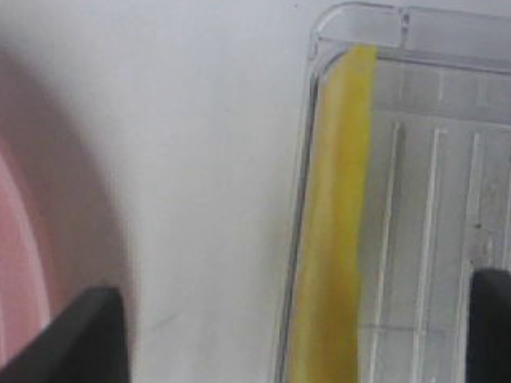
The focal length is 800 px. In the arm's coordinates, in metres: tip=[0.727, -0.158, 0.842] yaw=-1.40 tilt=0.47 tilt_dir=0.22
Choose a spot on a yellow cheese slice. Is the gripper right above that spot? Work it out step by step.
Yellow cheese slice: pixel (331, 300)
Going straight down, the gripper lands at: (285, 308)
Offset right in the picture ≈ 0.009 m
Offset up in the picture ≈ 0.003 m
Picture right, in the arm's axes = (cos(yaw), sin(yaw)) = (cos(-1.40), sin(-1.40)) = (0.170, -0.985)
Picture up, in the arm's axes = (-sin(yaw), cos(yaw)) = (0.985, 0.170)
Move = offset right × picture right + offset up × picture up = 0.009 × (0.170, -0.985) + 0.003 × (0.985, 0.170) = (0.004, -0.008) m
New position = tip + move = (0.727, -0.158) + (0.004, -0.008) = (0.731, -0.166) m
Length of the move = √(0.004² + (-0.008)²) = 0.009 m
Lined up (within 0.02 m)? 0.009 < 0.02, so yes
